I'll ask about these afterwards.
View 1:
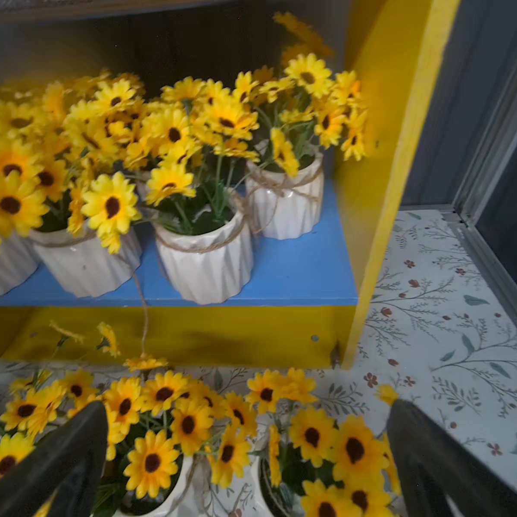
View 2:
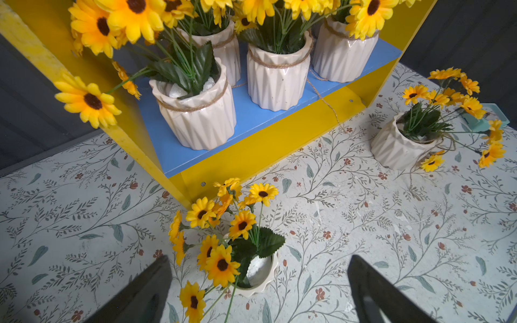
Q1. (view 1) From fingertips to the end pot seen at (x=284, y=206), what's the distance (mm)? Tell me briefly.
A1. That's about 247mm.

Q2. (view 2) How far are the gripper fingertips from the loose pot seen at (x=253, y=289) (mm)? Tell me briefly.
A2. approx 163mm

